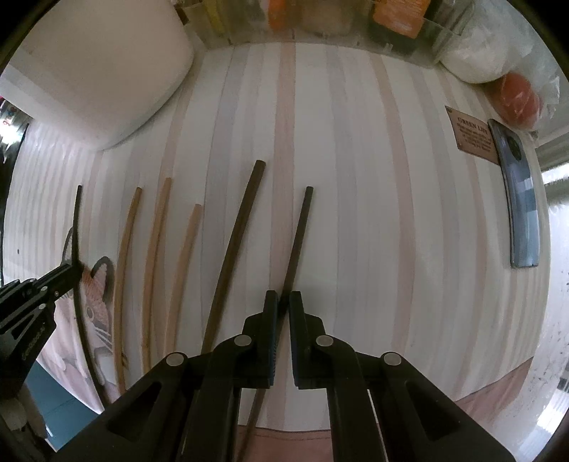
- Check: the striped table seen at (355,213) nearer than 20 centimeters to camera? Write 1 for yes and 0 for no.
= 1
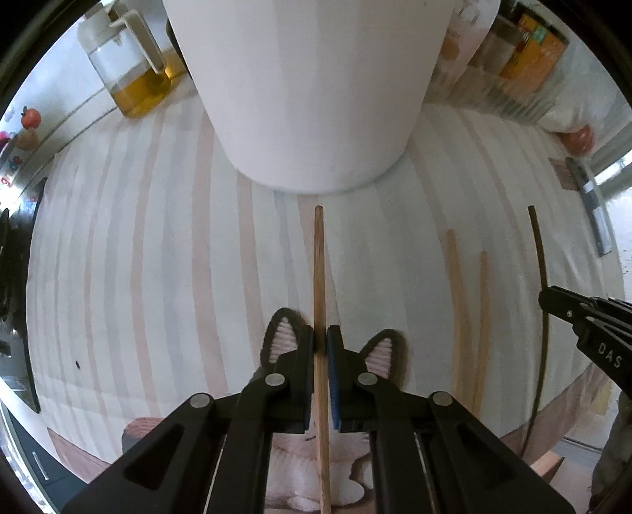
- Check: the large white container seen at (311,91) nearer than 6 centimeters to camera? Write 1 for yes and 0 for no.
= 0
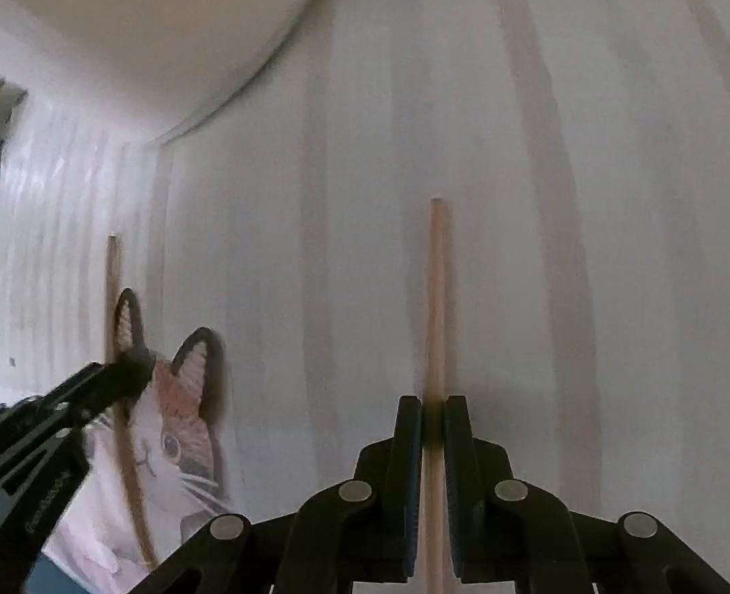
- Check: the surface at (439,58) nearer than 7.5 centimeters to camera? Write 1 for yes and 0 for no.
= 0
